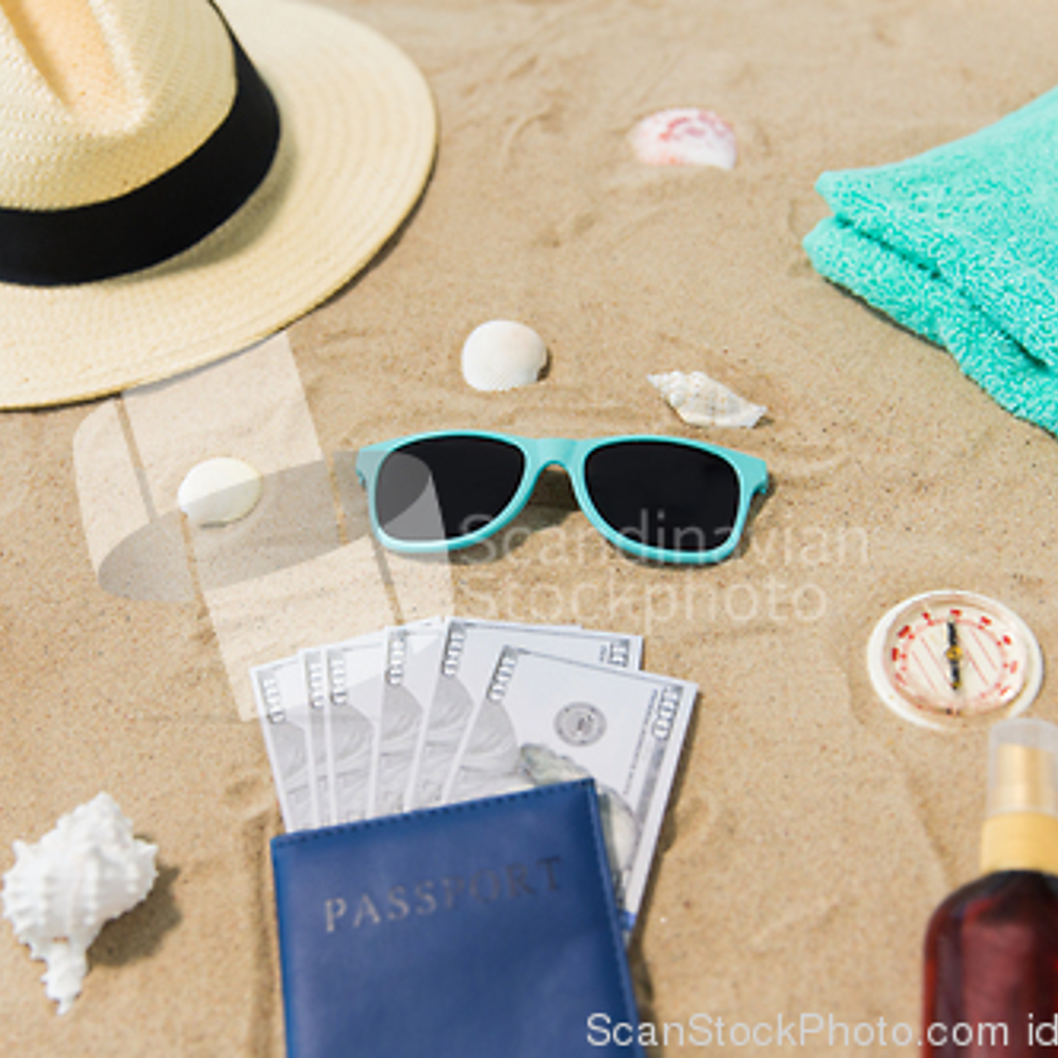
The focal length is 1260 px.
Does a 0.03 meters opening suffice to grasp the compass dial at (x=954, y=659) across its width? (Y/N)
N
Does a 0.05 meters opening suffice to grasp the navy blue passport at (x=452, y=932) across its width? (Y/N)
N
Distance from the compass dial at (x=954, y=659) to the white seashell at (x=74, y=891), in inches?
11.0 inches
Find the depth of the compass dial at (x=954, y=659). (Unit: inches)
15.8 inches
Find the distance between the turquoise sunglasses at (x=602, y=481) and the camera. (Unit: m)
0.443 meters
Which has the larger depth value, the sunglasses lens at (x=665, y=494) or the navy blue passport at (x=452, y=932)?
The sunglasses lens
